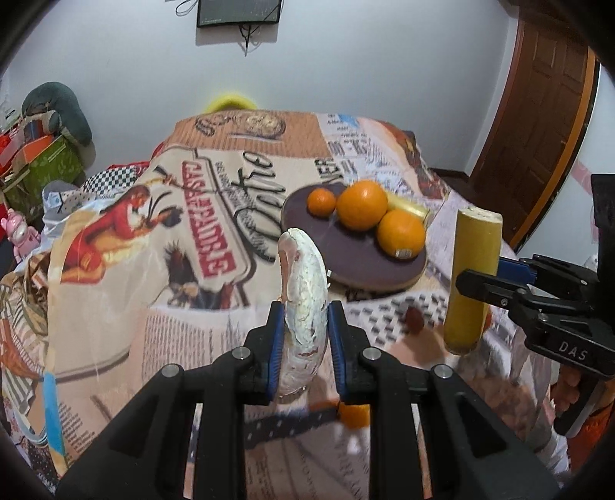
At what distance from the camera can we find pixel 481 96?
126.2 cm

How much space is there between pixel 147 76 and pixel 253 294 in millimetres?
1305

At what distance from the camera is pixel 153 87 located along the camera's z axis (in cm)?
80.8

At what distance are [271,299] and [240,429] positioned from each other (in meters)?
0.171

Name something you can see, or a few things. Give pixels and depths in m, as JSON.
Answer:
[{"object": "printed tablecloth", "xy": [115, 292], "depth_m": 0.183}]

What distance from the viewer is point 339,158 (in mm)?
467

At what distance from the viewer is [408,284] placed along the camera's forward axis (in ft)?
0.787

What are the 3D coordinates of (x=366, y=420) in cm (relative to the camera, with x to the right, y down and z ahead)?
(4.3, 12.7, 13.6)

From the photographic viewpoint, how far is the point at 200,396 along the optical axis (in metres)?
0.062

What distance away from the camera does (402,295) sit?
0.245m

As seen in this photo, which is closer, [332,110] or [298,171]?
[298,171]

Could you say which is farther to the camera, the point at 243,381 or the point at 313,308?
the point at 313,308

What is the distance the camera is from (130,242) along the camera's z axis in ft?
0.712

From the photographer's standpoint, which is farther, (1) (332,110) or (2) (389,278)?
(1) (332,110)

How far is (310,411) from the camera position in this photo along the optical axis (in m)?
0.154

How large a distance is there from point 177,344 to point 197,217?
0.169 m

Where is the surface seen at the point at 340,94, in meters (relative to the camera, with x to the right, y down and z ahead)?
(0.189, -0.892, 1.155)

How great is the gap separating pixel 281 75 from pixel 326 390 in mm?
1327
